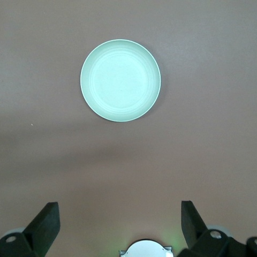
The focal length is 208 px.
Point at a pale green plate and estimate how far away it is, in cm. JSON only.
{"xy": [120, 81], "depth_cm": 59.7}
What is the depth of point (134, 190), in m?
0.67
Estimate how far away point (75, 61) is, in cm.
59.4
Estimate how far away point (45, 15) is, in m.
0.57
